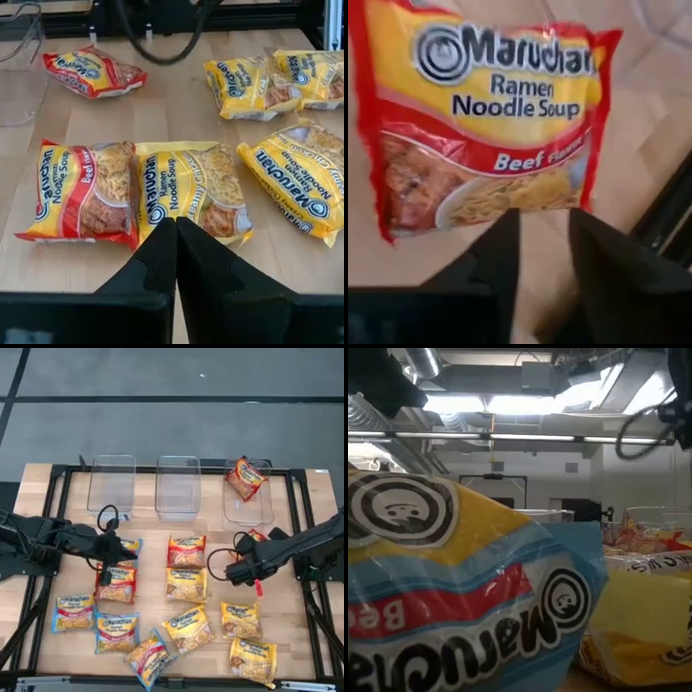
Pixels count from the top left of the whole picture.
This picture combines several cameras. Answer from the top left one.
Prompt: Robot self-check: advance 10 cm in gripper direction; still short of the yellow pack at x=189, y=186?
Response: yes

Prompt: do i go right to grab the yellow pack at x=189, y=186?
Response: yes

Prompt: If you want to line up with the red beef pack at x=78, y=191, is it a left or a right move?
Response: Should be left.

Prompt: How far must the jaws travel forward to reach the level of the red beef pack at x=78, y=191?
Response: Approximately 7.2 in.

